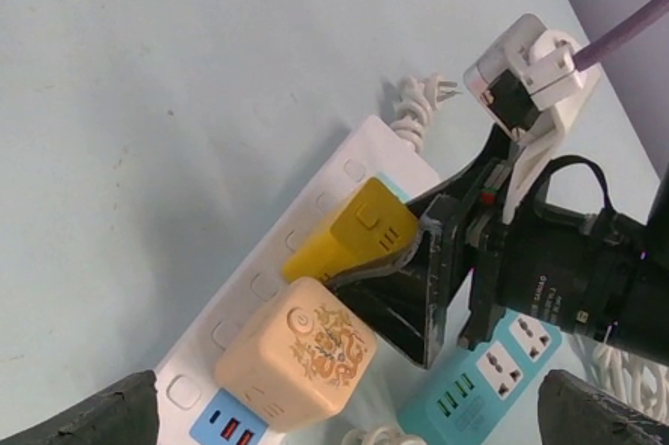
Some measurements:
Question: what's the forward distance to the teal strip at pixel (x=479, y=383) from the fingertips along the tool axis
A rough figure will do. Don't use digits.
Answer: Seventeen centimetres.

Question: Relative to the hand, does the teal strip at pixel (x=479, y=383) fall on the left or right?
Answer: Right.

